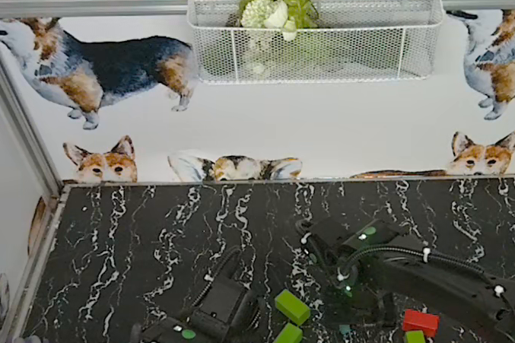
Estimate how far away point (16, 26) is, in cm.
98.8
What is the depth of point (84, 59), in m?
1.055
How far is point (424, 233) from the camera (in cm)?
115.0
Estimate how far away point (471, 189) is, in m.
1.229
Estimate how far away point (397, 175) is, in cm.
128.6
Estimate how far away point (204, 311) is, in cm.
68.2
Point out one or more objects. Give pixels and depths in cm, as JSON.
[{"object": "white wire basket", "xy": [382, 35], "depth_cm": 86.7}]
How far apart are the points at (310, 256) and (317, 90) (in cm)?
45.1
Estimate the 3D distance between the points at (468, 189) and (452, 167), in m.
0.073
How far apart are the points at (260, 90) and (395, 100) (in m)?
0.272
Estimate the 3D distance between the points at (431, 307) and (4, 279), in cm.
82.8
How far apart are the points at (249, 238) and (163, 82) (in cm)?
34.7
